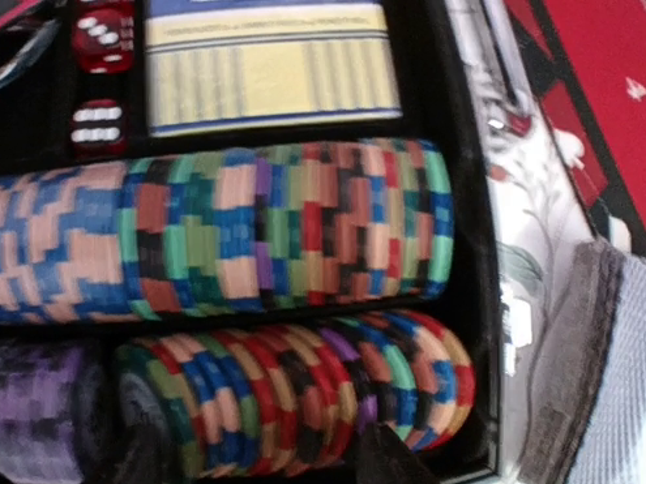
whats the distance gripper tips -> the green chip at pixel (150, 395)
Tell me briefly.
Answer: The green chip at pixel (150, 395) sits 28mm from the gripper's fingertips.
